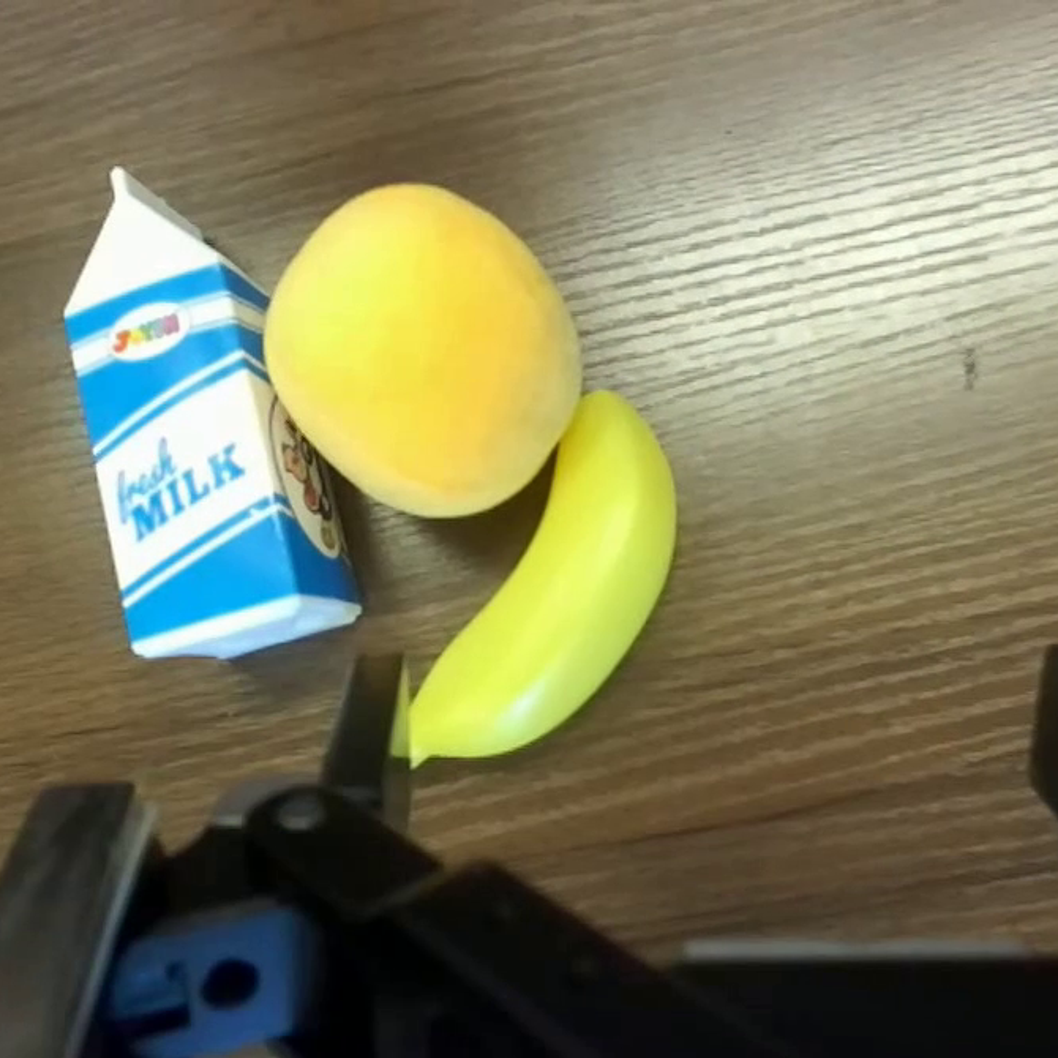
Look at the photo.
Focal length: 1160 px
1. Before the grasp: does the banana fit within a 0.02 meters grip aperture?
no
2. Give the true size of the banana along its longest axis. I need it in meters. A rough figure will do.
0.08 meters
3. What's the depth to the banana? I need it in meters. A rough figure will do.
0.25 meters
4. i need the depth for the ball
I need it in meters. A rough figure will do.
0.22 meters
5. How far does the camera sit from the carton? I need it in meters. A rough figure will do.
0.24 meters
